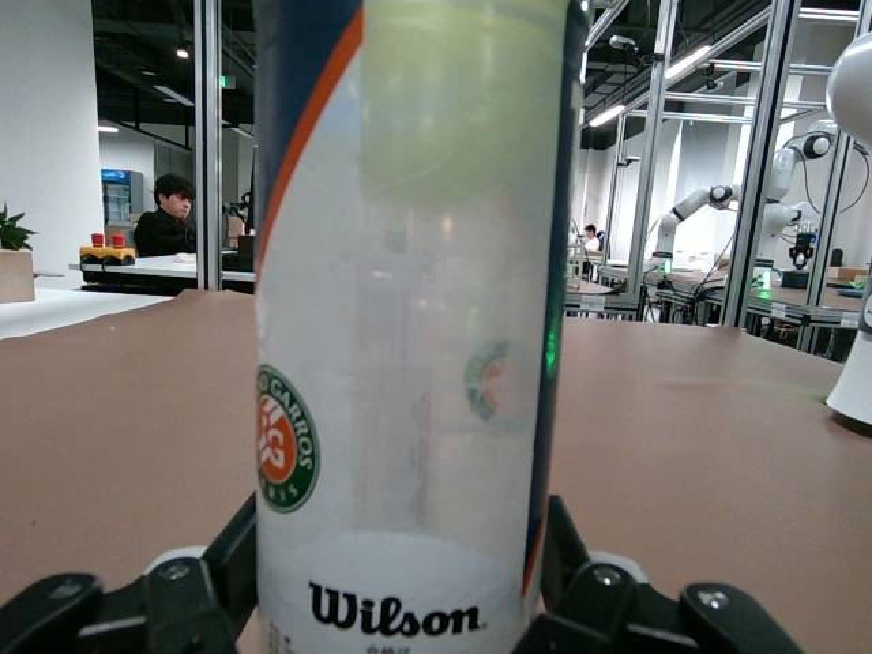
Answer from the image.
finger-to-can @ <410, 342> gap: 9.4 centimeters.
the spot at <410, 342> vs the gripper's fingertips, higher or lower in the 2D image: Higher.
